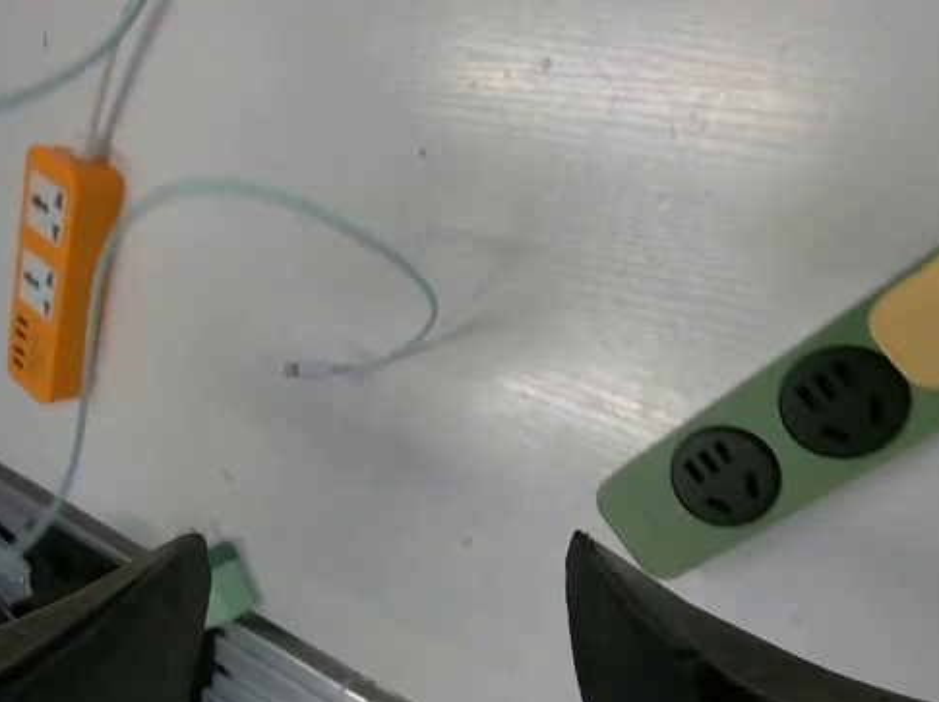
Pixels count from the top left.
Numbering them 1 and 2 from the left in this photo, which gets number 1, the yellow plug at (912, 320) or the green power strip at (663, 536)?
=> the green power strip
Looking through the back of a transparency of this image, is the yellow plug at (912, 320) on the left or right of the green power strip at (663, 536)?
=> left
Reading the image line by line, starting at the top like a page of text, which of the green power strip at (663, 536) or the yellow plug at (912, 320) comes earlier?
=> the yellow plug
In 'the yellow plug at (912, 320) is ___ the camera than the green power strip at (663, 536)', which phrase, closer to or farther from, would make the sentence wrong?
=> farther from
